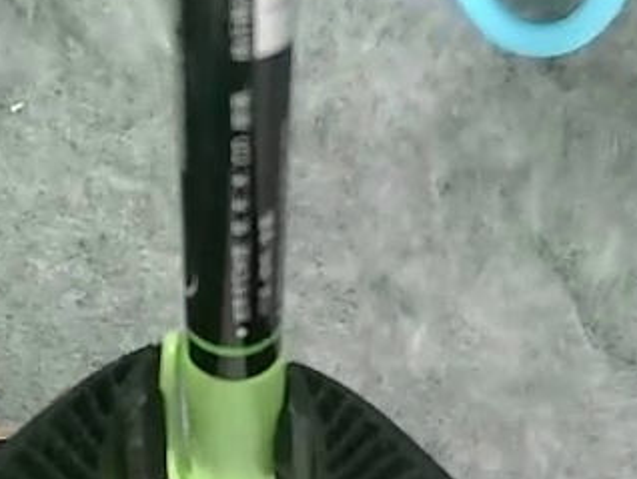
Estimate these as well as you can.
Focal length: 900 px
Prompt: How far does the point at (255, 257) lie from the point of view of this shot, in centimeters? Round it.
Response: around 11 centimeters

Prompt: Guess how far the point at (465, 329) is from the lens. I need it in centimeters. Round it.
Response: around 21 centimeters

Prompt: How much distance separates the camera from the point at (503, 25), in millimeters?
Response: around 160 millimeters

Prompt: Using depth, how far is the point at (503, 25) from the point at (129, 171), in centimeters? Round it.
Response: around 8 centimeters

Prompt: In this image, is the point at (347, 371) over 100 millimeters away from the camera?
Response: yes

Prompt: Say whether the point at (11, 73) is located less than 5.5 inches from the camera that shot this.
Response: no

